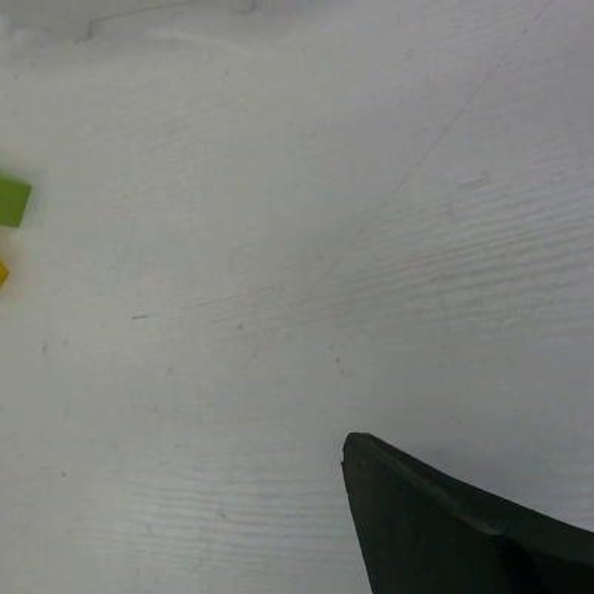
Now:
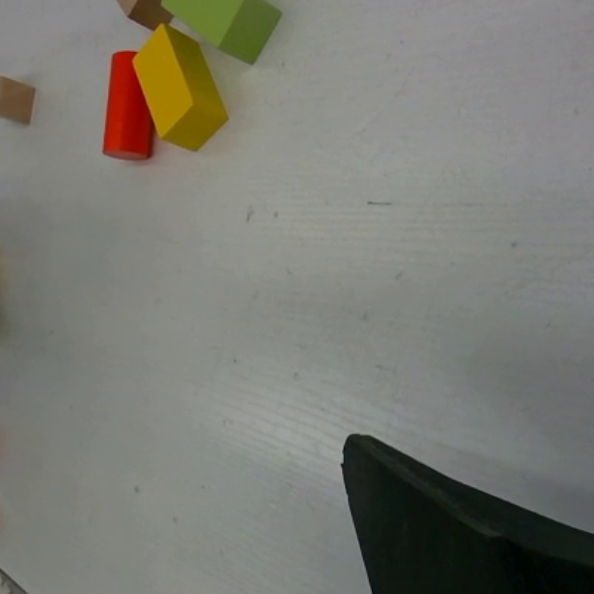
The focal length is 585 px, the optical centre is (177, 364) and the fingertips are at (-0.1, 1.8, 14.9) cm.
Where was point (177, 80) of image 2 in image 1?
out of view
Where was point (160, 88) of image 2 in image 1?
out of view
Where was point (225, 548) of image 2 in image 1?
out of view
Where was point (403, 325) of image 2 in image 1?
[184, 407]
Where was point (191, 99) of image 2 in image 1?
out of view
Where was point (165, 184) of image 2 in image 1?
out of view
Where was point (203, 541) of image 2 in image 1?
out of view
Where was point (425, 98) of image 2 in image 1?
[151, 233]
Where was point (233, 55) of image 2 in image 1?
out of view
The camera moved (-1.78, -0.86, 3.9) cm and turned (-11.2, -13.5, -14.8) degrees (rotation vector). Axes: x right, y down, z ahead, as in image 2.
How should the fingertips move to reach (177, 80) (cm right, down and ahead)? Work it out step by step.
In image 1: out of view, so can't triangulate
Depth by eye ≈ 26.1 cm
Right of the camera = (x - centre x) · depth / focal length = (177 - 177) · 26.1 / 585 = 0.0 cm
Down from the camera = (y - centre y) · depth / focal length = (80 - 364) · 26.1 / 585 = -12.7 cm
Offset = (right, down, depth) - fingertips = (0.0, -12.7, 26.1) - (-0.1, 1.8, 14.9) = (0.1, -14.5, 11.2) cm
Would closing now pinch that exact spot? no
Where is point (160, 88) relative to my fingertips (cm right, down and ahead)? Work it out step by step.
In image 1: out of view, so can't triangulate
Depth by eye ≈ 26.8 cm
Right of the camera ≈ -0.8 cm
Down from the camera ≈ -12.8 cm
Offset = (right, down, depth) - fingertips = (-0.8, -12.8, 26.8) - (-0.1, 1.8, 14.9) = (-0.7, -14.6, 11.9) cm
Would closing now pinch that exact spot? no
